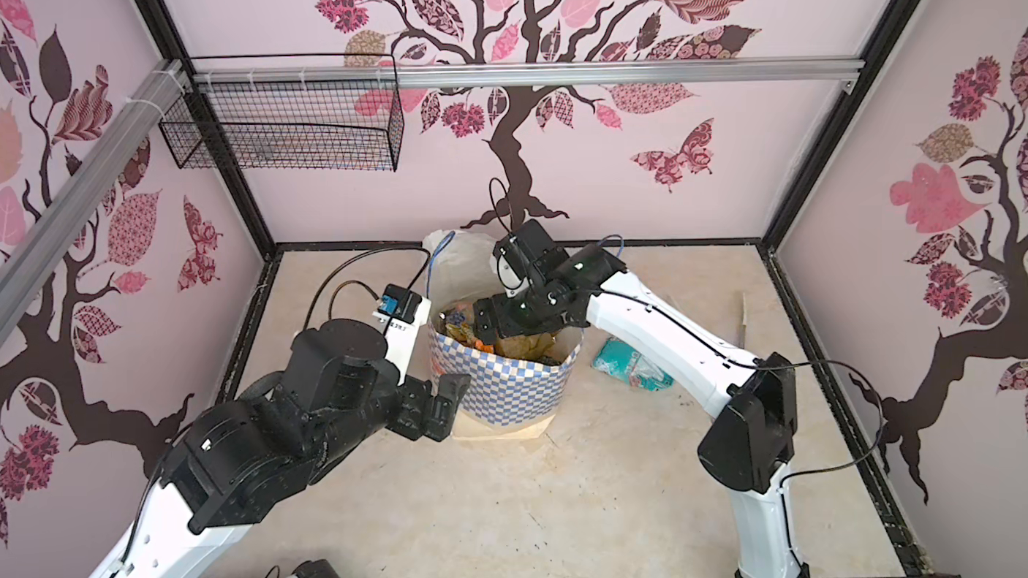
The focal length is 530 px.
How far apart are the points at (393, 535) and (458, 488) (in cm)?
12.5
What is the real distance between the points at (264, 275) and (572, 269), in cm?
91.1
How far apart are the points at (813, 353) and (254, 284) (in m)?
1.24
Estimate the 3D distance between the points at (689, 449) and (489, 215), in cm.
65.3
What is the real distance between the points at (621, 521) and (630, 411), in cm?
19.0
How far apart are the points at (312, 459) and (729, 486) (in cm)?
42.2
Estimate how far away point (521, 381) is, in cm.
76.0
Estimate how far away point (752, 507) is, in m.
0.58
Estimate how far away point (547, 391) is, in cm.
79.7
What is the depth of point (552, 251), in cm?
67.2
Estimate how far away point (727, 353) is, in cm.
53.5
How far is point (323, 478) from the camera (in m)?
0.52
